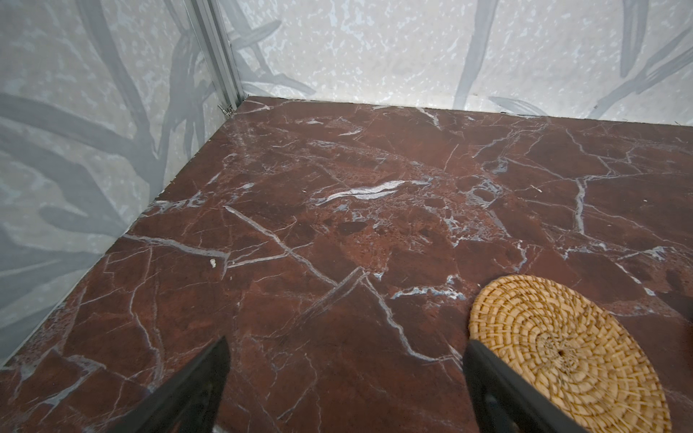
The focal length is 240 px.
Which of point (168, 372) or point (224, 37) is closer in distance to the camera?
point (168, 372)

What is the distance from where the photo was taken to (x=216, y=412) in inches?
3.35

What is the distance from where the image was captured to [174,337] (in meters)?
0.167

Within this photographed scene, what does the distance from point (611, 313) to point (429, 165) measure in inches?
7.39

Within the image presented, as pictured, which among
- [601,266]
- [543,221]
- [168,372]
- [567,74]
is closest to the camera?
[168,372]

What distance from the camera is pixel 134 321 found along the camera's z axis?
175 mm

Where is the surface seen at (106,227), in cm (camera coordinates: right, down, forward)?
(-26.5, 1.2, 26.9)

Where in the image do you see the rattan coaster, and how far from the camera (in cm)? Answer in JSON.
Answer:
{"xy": [562, 349], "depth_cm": 15.6}

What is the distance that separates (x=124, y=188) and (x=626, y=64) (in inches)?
26.30

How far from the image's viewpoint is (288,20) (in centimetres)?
35.9

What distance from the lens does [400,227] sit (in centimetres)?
22.6

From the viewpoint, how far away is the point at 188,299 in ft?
0.606

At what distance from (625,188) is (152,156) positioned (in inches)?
21.74

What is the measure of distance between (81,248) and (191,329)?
0.605ft

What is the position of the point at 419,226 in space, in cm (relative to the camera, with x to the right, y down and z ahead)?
(7.0, 1.0, 22.7)

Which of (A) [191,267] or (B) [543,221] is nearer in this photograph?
(A) [191,267]

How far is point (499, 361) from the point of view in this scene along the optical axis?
0.257 feet

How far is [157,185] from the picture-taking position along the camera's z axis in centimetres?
32.7
